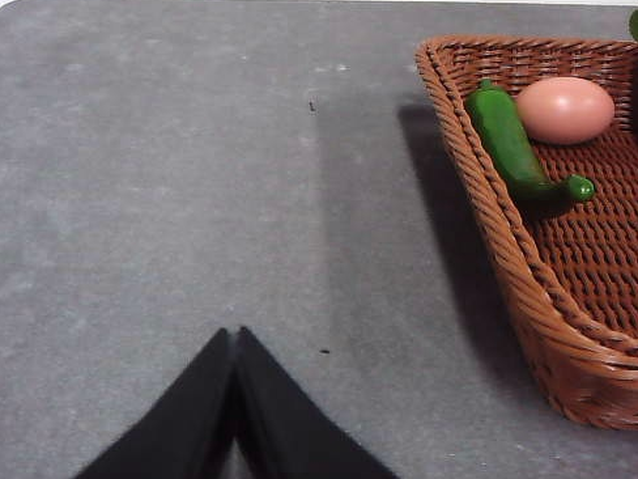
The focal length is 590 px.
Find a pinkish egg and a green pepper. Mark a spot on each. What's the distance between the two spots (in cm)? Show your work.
Pinkish egg: pixel (565, 109), depth ~ 36.8 cm
Green pepper: pixel (506, 141), depth ~ 34.5 cm
Difference across the image ~ 5.1 cm
Depth difference = 36.8 - 34.5 = 2.3 cm
Distance = sqrt(difference across the image**2 + depth difference**2) = sqrt(5.1**2 + 2.3**2) = 5.6 cm
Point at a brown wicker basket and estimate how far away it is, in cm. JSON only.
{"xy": [539, 280], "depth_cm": 21.4}
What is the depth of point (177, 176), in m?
0.39
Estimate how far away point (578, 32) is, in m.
0.61
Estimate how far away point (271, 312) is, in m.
0.29
